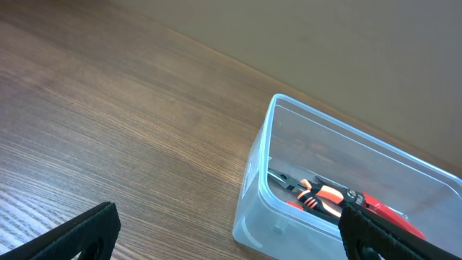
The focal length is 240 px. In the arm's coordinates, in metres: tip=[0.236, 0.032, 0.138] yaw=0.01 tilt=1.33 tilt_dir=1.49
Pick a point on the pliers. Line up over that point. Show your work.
Pliers: at (317, 195)
Where the gripper would land: below the image
Gap right in the image ≈ 0.192 m
Gap up in the image ≈ 0.148 m
Image right, in the arm's axes = (cos(yaw), sin(yaw)) = (cos(0.01), sin(0.01)) = (1.000, 0.010)
Image up, in the arm's axes = (-sin(yaw), cos(yaw)) = (-0.010, 1.000)
Move = gap right × image right + gap up × image up = 0.192 × (1.000, 0.010) + 0.148 × (-0.010, 1.000) = (0.191, 0.150) m
Goal = tip + move = (0.236, 0.032) + (0.191, 0.150) = (0.427, 0.182) m
Distance to move = √(0.191² + 0.150²) = 0.243 m
Already lined up (within 0.02 m)? 0.243 ≥ 0.02, so no
